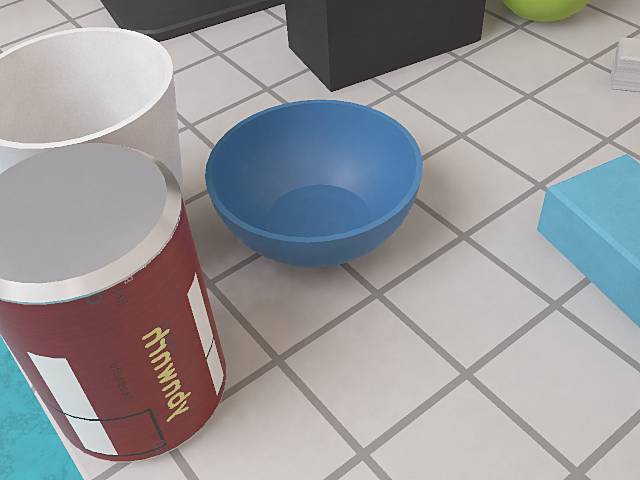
**Question:** depth of the bowl near [314, 181]
Tell me briefly.
**Answer:** Estimated at 392 mm.

**Question:** How far apart are the can near [108, 300] and the bowl near [314, 181] in real space, point to point? Tell me briefly.
**Answer:** 192 mm

**Question:** Which of the two, point [211, 413] or point [111, 255], is further from the camera? Tell me briefly.
**Answer:** Point [211, 413], by depth.

